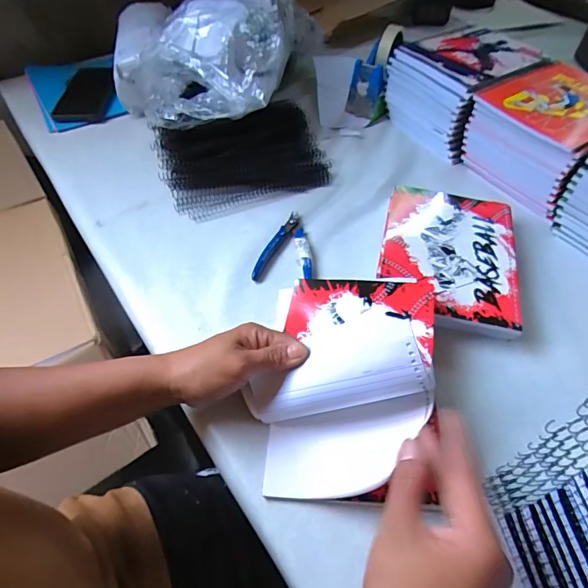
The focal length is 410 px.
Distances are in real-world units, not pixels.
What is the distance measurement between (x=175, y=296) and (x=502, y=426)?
36.7 cm

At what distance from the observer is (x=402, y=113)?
63.2cm

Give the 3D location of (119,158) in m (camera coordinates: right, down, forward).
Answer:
(-0.264, -0.207, 0.620)

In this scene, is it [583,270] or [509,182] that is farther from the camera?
[509,182]

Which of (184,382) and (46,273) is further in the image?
(46,273)

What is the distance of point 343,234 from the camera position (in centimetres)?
52.3

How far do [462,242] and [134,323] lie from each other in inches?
15.41

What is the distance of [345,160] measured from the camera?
0.62 metres

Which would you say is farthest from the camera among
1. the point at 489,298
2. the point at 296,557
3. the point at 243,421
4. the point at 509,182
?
the point at 509,182

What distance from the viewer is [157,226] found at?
1.780ft

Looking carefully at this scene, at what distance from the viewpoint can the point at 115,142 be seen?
645 mm

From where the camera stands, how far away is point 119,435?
581mm

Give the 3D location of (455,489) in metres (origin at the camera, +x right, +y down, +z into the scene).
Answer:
(0.093, 0.111, 0.241)

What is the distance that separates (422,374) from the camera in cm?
30.8

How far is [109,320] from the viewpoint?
66.4cm

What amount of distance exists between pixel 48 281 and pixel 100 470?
365mm

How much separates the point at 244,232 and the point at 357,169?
20.7cm

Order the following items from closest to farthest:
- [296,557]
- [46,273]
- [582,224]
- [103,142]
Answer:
[296,557] < [582,224] < [103,142] < [46,273]

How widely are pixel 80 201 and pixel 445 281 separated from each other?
48.0 centimetres

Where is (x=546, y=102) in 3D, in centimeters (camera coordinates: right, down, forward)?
(33.1, -25.1, 51.3)

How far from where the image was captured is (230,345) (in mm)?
345

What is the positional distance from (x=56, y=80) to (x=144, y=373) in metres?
0.66
